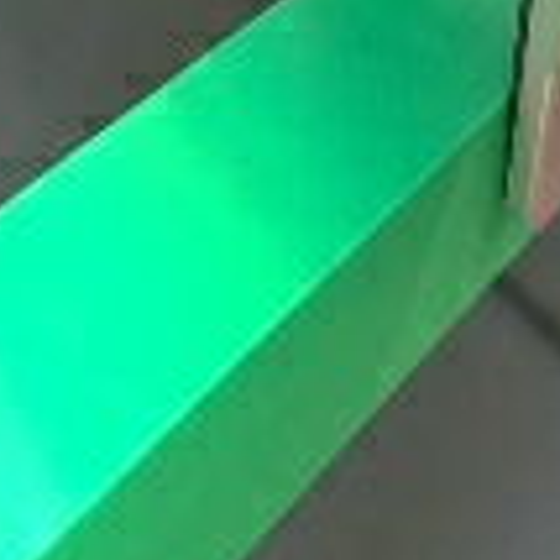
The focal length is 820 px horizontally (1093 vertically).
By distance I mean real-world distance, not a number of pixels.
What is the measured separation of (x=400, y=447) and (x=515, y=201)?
9.10 inches

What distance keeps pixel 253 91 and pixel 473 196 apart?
0.041 meters

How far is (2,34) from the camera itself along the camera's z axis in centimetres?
30.6

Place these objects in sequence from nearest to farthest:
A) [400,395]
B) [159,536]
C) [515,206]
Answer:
[159,536] → [515,206] → [400,395]

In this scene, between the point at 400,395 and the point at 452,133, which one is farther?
the point at 400,395

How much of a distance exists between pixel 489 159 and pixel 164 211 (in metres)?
0.057

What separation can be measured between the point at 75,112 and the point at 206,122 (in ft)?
0.627

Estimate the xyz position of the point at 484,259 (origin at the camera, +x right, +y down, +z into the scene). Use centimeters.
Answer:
(4.1, -0.3, 16.1)

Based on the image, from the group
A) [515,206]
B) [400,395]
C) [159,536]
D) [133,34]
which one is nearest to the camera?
[159,536]

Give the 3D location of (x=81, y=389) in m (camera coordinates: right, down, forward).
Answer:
(-0.027, 0.011, 0.117)

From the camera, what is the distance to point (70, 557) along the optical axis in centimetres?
11.2

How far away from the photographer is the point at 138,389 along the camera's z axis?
117mm

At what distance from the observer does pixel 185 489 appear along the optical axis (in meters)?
0.123

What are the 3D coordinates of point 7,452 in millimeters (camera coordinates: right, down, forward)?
(-35, 17, 114)

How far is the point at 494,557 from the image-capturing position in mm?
339

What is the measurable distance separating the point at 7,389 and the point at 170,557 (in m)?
0.031

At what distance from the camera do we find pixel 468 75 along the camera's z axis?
0.139 metres

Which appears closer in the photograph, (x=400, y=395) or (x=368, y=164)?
(x=368, y=164)

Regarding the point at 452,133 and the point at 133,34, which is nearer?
the point at 452,133

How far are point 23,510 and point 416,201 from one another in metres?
0.066

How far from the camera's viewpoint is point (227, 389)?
11.9 centimetres

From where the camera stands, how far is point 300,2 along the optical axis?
0.153 meters

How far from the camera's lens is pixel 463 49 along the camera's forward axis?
14.3 cm
